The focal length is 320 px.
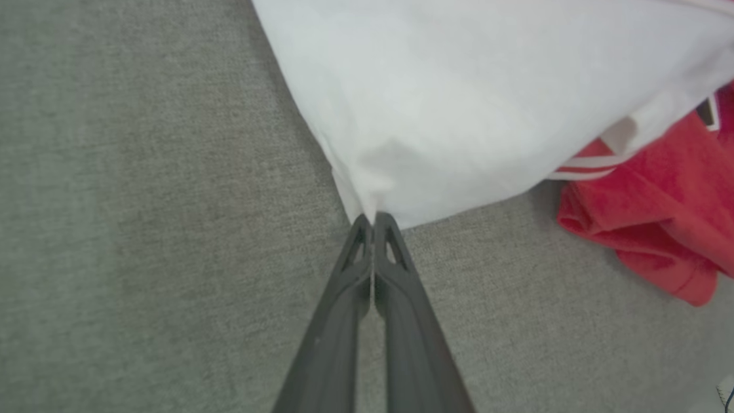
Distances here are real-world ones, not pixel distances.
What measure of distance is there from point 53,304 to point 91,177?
3.6 centimetres

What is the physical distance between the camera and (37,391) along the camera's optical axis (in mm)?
81

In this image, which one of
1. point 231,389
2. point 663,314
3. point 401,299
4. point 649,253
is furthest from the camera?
point 663,314

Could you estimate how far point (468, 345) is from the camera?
11.7 centimetres

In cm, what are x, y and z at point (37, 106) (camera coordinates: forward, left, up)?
(8.7, 9.5, 2.9)

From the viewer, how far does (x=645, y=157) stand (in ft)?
0.369

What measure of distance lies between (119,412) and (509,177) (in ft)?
0.406

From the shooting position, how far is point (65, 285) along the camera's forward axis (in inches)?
3.33

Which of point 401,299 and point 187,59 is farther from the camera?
point 187,59

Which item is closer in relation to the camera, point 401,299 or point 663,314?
point 401,299

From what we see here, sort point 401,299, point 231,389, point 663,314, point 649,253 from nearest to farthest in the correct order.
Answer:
point 401,299 < point 231,389 < point 649,253 < point 663,314

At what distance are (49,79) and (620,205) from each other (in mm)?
185

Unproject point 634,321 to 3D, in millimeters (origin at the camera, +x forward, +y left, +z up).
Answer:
(143, -122, -53)

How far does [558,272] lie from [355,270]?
3.82 inches

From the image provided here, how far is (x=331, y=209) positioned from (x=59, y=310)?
0.079 meters

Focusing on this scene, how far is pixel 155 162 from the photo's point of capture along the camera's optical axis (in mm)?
93

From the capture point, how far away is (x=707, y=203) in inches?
4.19

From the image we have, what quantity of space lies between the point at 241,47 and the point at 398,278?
0.294 ft

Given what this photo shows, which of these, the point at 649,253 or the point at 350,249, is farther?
the point at 649,253

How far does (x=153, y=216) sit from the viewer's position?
0.092 m

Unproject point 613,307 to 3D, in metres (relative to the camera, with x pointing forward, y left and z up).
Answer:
(0.139, -0.108, -0.045)

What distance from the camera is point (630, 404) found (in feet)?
0.481

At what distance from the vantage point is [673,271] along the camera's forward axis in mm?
127
